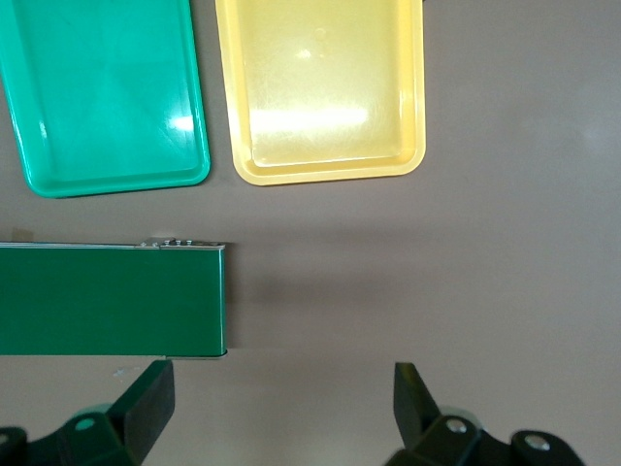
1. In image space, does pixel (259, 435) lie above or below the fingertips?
below
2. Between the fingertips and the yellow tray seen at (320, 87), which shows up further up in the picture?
the yellow tray seen at (320, 87)
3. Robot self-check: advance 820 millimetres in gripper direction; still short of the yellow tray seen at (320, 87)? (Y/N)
N
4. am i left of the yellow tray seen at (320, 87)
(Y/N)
Y
